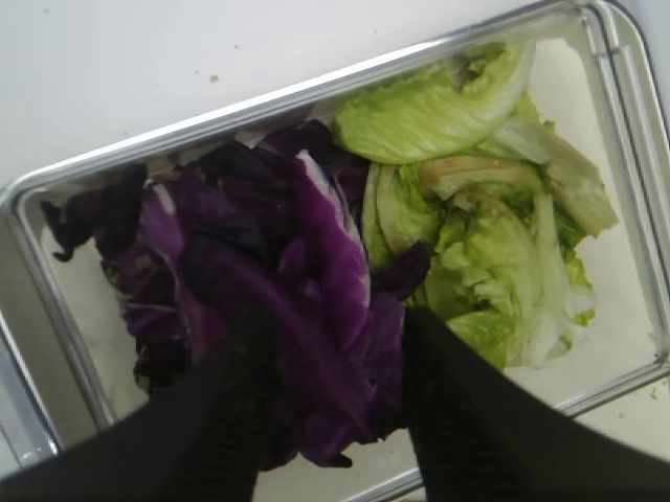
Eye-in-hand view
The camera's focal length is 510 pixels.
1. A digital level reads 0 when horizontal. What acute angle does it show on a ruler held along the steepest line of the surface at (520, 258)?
about 5 deg
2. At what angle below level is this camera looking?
about 77 deg
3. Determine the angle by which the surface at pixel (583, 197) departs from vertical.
about 53 deg
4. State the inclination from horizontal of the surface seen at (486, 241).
about 17 deg
